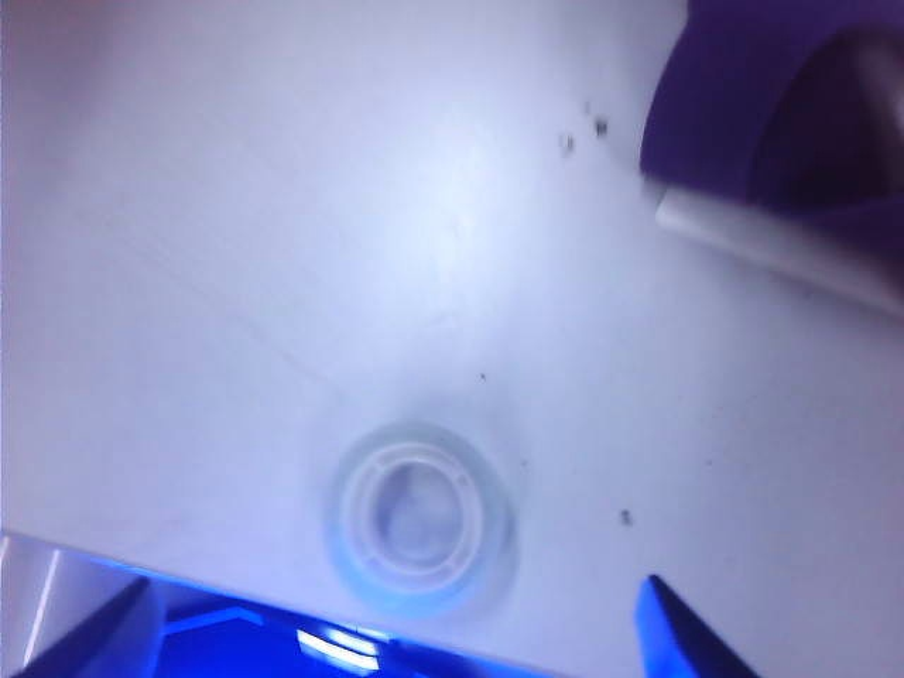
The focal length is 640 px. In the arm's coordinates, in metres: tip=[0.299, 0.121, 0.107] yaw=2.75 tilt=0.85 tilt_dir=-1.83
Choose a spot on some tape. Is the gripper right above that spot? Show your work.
Tape: pixel (413, 521)
Spot straight below the gripper: (472, 560)
Gap right in the picture ≈ -0.016 m
Gap up in the picture ≈ 0.010 m
Picture right, in the arm's axes = (cos(yaw), sin(yaw)) = (cos(2.75), sin(2.75)) = (-0.924, 0.382)
Picture up, in the arm's axes = (-sin(yaw), cos(yaw)) = (-0.382, -0.924)
Move = gap right × picture right + gap up × picture up = -0.016 × (-0.924, 0.382) + 0.010 × (-0.382, -0.924) = (0.011, -0.015) m
Goal = tip + move = (0.299, 0.121) + (0.011, -0.015) = (0.310, 0.106) m
Length of the move = √(0.011² + (-0.015)²) = 0.019 m
Lined up (within 0.02 m)? 0.019 < 0.02, so yes
